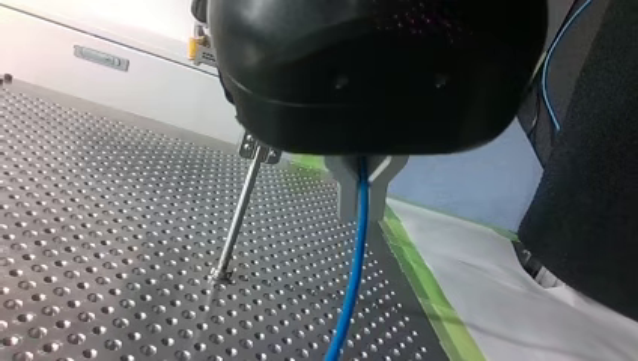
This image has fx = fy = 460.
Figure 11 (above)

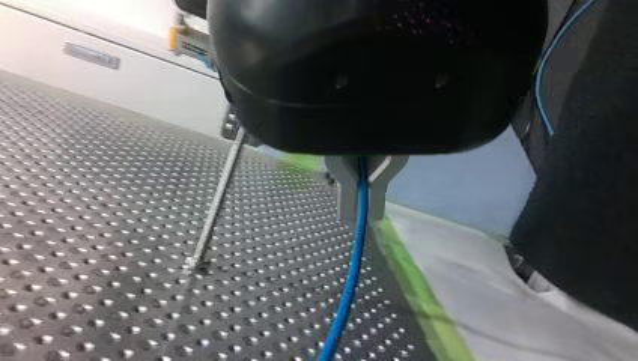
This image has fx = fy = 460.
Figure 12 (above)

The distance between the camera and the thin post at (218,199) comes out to thirteen inches.
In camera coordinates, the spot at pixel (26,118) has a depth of twenty inches.
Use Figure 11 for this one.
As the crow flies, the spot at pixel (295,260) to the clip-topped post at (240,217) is four inches.
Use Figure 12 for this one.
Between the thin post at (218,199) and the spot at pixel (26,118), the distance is twelve inches.
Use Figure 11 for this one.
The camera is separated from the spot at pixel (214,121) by forty-five inches.
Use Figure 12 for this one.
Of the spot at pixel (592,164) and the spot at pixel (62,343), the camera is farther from the spot at pixel (592,164).
